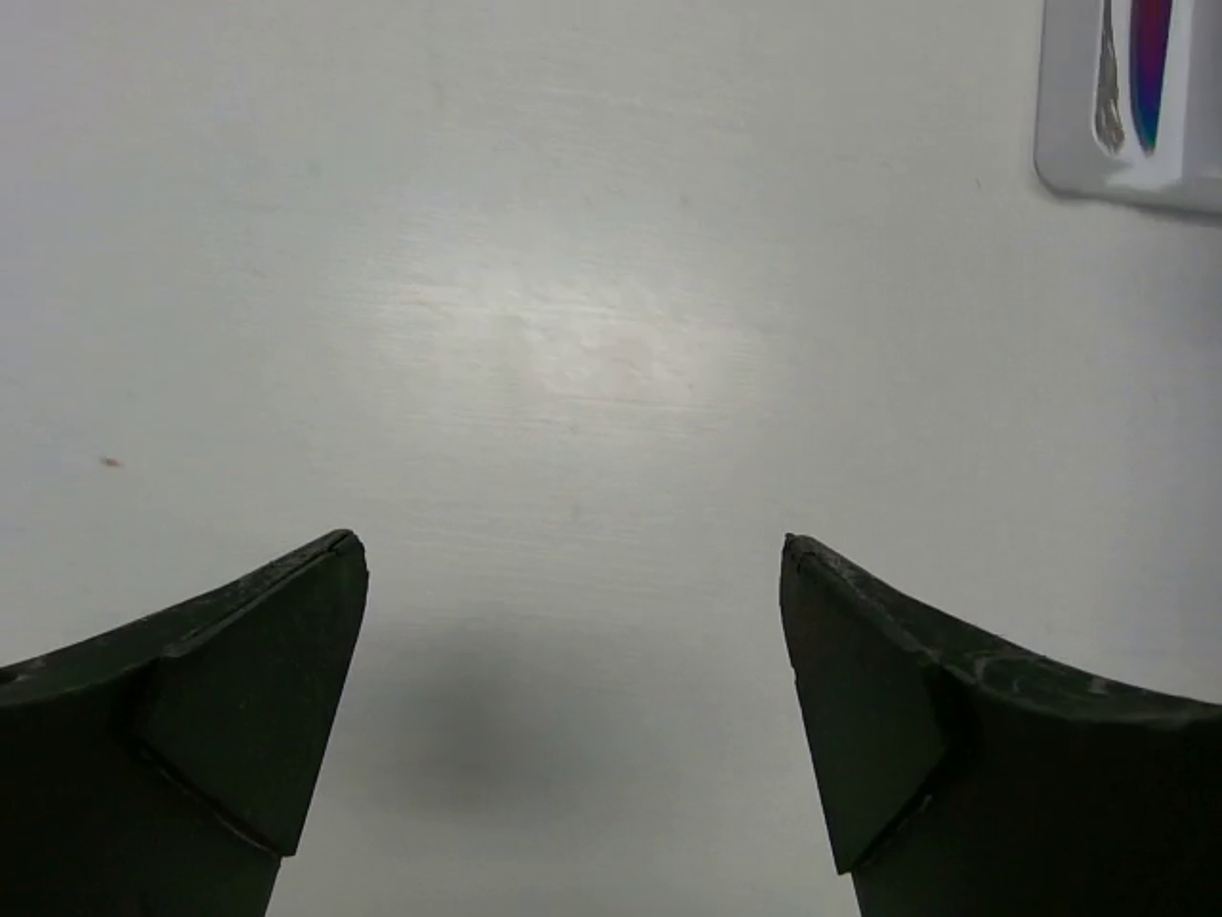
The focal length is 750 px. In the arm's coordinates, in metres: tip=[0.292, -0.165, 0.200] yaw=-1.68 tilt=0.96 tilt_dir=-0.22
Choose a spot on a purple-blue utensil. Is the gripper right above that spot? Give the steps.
Purple-blue utensil: pixel (1150, 65)
Where the gripper would land: (524, 532)
Gap right in the image ≈ 0.304 m
Gap up in the image ≈ 0.228 m
Image right, in the arm's axes = (cos(yaw), sin(yaw)) = (cos(-1.68), sin(-1.68)) = (-0.109, -0.994)
Image up, in the arm's axes = (-sin(yaw), cos(yaw)) = (0.994, -0.109)
Move = gap right * image right + gap up * image up = 0.304 * (-0.109, -0.994) + 0.228 * (0.994, -0.109) = (0.193, -0.327) m
New position = tip + move = (0.292, -0.165) + (0.193, -0.327) = (0.485, -0.492) m
Length of the move = sqrt(0.193^2 + (-0.327)^2) = 0.380 m
Lined up (within 0.02 m)? 0.380 >= 0.02, so no
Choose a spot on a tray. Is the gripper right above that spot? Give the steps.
Tray: pixel (1127, 172)
Where the gripper would land: (524, 532)
Gap right in the image ≈ 0.288 m
Gap up in the image ≈ 0.173 m
Image right, in the arm's axes = (cos(yaw), sin(yaw)) = (cos(-1.68), sin(-1.68)) = (-0.109, -0.994)
Image up, in the arm's axes = (-sin(yaw), cos(yaw)) = (0.994, -0.109)
Move = gap right * image right + gap up * image up = 0.288 * (-0.109, -0.994) + 0.173 * (0.994, -0.109) = (0.141, -0.305) m
New position = tip + move = (0.292, -0.165) + (0.141, -0.305) = (0.433, -0.470) m
Length of the move = sqrt(0.141^2 + (-0.305)^2) = 0.336 m
Lined up (within 0.02 m)? 0.336 >= 0.02, so no
